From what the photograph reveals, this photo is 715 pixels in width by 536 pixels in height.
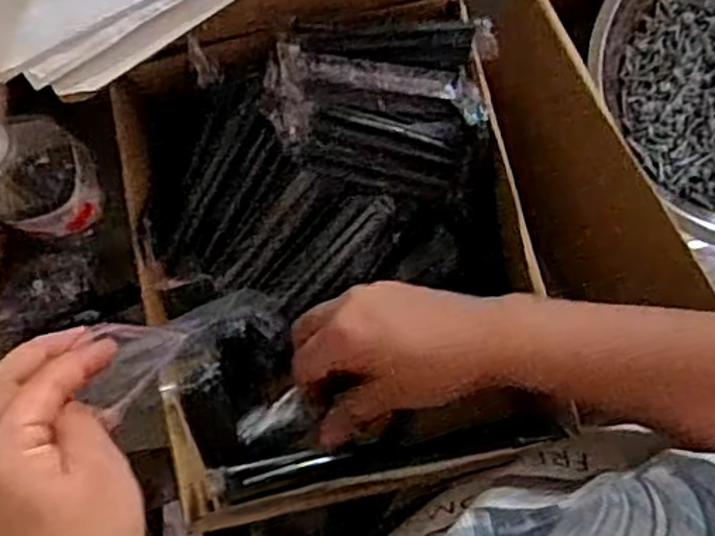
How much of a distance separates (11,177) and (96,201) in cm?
5.7

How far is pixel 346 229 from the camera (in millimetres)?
561

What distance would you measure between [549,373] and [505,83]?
10.55 inches

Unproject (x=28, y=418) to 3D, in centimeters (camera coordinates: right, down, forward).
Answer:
(-13.6, 6.2, 33.9)

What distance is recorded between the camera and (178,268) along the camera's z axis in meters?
0.543

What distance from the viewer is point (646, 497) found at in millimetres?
324

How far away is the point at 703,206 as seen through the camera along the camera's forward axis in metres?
0.589

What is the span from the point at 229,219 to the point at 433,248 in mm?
149

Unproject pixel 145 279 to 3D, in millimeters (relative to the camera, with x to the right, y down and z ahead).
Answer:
(-135, 7, 516)

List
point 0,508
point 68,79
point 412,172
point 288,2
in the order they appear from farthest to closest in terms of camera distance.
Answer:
point 412,172
point 288,2
point 68,79
point 0,508

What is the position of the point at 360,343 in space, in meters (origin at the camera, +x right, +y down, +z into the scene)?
(0.002, 0.040, 0.429)

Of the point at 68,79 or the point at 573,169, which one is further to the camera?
the point at 573,169

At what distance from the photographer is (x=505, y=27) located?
0.581m

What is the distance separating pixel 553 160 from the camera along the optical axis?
57.2 cm

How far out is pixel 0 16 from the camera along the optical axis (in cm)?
39.7

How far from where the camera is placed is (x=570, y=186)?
56.6cm

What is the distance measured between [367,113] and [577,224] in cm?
17.5

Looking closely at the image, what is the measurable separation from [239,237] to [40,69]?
0.183m

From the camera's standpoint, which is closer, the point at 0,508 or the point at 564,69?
the point at 0,508

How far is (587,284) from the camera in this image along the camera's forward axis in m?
0.583

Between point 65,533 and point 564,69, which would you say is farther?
point 564,69

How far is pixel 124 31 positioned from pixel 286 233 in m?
0.189

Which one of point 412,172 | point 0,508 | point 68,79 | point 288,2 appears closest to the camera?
point 0,508
